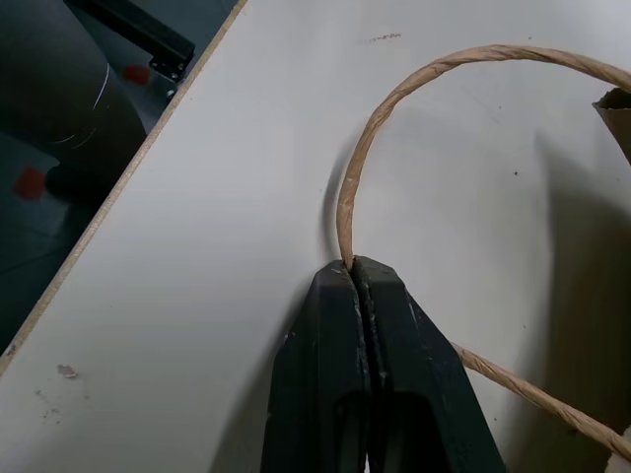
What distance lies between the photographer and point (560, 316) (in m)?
0.121

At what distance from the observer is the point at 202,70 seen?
10.3 cm

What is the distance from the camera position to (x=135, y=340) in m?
0.086

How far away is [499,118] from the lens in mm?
130

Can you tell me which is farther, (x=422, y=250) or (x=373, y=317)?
(x=422, y=250)

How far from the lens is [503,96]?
0.432ft

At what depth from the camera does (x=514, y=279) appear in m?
0.118

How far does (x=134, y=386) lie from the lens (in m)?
0.084

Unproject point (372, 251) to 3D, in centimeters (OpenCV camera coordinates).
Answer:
(1.7, 0.4, 10.8)

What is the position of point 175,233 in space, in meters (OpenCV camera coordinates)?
(-0.032, -0.001, 0.093)

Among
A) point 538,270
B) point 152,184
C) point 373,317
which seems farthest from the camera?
point 538,270

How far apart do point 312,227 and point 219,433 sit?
0.054 meters

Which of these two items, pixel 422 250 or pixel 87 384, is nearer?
pixel 87 384

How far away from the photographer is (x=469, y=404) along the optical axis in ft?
0.197

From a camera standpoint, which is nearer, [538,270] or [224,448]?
[224,448]

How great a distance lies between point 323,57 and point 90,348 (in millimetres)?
99

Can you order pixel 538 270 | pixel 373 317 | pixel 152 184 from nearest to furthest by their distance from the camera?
1. pixel 373 317
2. pixel 152 184
3. pixel 538 270

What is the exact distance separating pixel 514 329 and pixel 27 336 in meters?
0.122

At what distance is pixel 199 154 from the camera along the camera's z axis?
0.322 ft

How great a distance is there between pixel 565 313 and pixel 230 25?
133 millimetres

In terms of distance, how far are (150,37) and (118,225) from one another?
737 mm

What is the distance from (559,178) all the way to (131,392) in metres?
0.147

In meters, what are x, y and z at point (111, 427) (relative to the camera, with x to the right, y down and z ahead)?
(-0.042, 0.040, 0.082)
